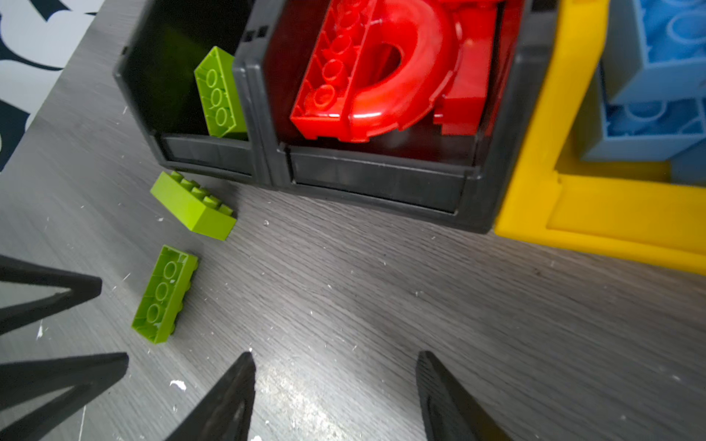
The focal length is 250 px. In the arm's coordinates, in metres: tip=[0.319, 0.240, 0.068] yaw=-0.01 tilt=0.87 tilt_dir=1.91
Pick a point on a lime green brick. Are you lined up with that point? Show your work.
Lime green brick: at (219, 98)
Going straight down, the gripper lands at: (371, 346)
Gap right in the picture ≈ -0.110 m
Gap up in the picture ≈ 0.174 m
Picture right, in the arm's axes = (cos(yaw), sin(yaw)) = (cos(-0.01), sin(-0.01)) = (1.000, -0.010)
Picture up, in the arm's axes = (-sin(yaw), cos(yaw)) = (0.010, 1.000)
Move = gap right · picture right + gap up · picture up = -0.110 · (1.000, -0.010) + 0.174 · (0.010, 1.000) = (-0.108, 0.175) m
Target = tip + move = (0.319, 0.240) + (-0.108, 0.175) = (0.211, 0.415) m
Length of the move = √((-0.108)² + 0.175²) = 0.206 m
Lined up (within 0.02 m)? 0.206 ≥ 0.02, so no
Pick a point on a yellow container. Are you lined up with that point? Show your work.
Yellow container: at (611, 208)
Going straight down, the gripper lands at: (371, 346)
Gap right in the picture ≈ 0.101 m
Gap up in the picture ≈ 0.049 m
Picture right, in the arm's axes = (cos(yaw), sin(yaw)) = (cos(-0.01), sin(-0.01)) = (1.000, -0.010)
Picture up, in the arm's axes = (-sin(yaw), cos(yaw)) = (0.010, 1.000)
Move = gap right · picture right + gap up · picture up = 0.101 · (1.000, -0.010) + 0.049 · (0.010, 1.000) = (0.101, 0.048) m
Target = tip + move = (0.319, 0.240) + (0.101, 0.048) = (0.420, 0.288) m
Length of the move = √(0.101² + 0.048²) = 0.112 m
Lined up (within 0.02 m)? 0.112 ≥ 0.02, so no
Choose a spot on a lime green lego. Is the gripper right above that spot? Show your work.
Lime green lego: at (160, 307)
Going straight down, the gripper lands at: (371, 346)
Gap right in the picture ≈ -0.161 m
Gap up in the picture ≈ 0.021 m
Picture right, in the arm's axes = (cos(yaw), sin(yaw)) = (cos(-0.01), sin(-0.01)) = (1.000, -0.010)
Picture up, in the arm's axes = (-sin(yaw), cos(yaw)) = (0.010, 1.000)
Move = gap right · picture right + gap up · picture up = -0.161 · (1.000, -0.010) + 0.021 · (0.010, 1.000) = (-0.161, 0.023) m
Target = tip + move = (0.319, 0.240) + (-0.161, 0.023) = (0.158, 0.263) m
Length of the move = √((-0.161)² + 0.023²) = 0.163 m
Lined up (within 0.02 m)? 0.163 ≥ 0.02, so no
